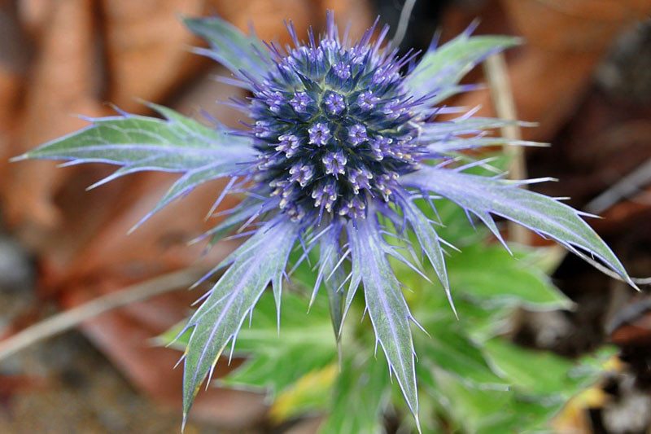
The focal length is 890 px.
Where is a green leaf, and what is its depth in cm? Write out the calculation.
Pixel: (153, 150)
Edges: (16, 158), (252, 155)
Span in pixels = sqrt((252 - 16)^2 + (158 - 155)^2) = 236 px
Physical span ≈ 3.0 cm
Depth = focal length * physical span / span in pixels = 890 * 3.0 / 236 = 11.3 cm
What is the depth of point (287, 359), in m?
0.141
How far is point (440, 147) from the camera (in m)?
0.119
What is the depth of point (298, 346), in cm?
14.4
